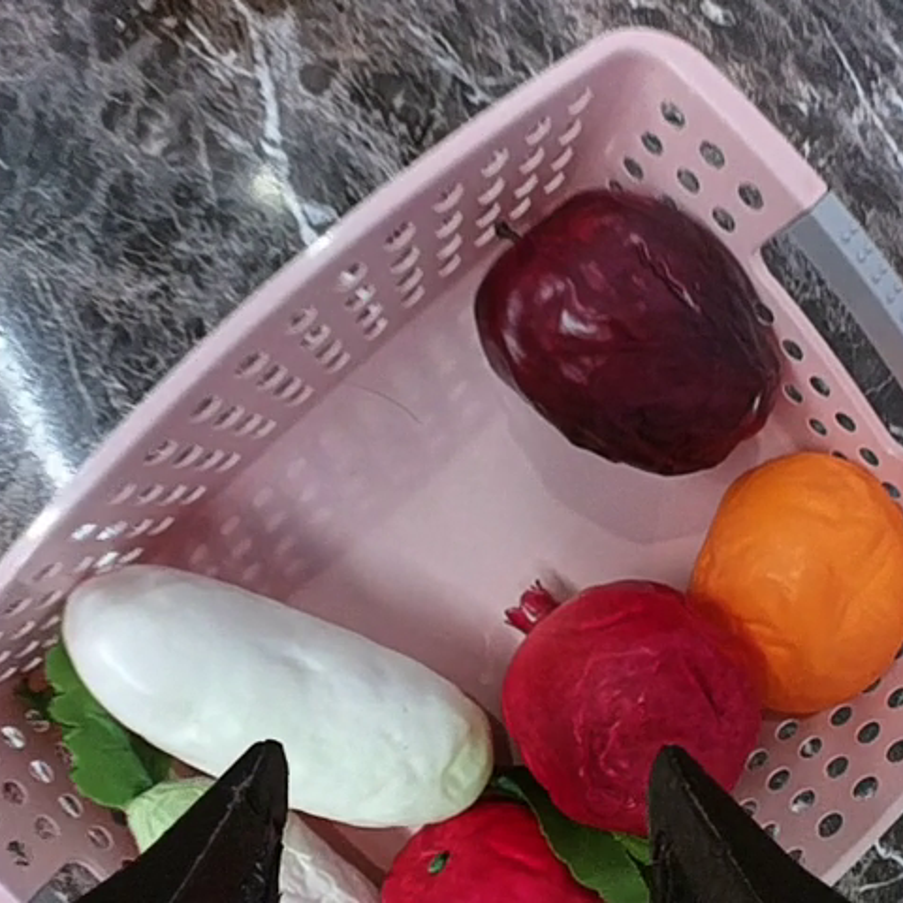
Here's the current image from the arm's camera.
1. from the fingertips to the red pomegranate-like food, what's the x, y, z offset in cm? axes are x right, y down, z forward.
(3.9, 0.7, 4.9)
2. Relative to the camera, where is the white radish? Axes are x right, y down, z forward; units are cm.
(-5.0, 6.3, 15.4)
